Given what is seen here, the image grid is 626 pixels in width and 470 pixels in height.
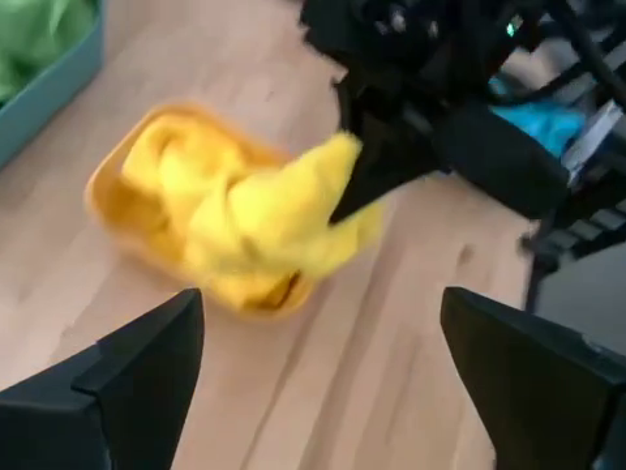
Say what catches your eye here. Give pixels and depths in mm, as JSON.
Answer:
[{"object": "towel", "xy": [254, 210], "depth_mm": 237}]

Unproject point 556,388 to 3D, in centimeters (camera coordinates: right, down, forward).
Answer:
(3.9, 2.5, 7.0)

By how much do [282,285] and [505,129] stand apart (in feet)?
0.81

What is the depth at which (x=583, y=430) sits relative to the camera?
2.56 inches

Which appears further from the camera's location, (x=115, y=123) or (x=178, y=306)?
(x=115, y=123)

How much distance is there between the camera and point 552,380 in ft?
0.23

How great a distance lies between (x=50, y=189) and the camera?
39.7 cm

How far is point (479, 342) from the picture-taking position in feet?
0.30

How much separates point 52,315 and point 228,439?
0.622 feet

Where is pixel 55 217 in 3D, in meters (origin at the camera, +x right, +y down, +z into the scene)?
(-0.249, -0.017, 0.389)

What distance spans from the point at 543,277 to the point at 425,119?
0.42m

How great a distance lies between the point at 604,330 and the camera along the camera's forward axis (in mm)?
1734

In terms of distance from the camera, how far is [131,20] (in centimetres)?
51.8

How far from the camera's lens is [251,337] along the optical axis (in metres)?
0.40

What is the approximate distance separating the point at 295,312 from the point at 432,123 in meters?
0.26

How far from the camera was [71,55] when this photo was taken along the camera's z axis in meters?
0.39

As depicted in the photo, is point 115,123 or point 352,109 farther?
point 115,123

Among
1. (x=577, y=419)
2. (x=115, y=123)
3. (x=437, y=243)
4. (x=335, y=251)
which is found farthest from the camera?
(x=437, y=243)
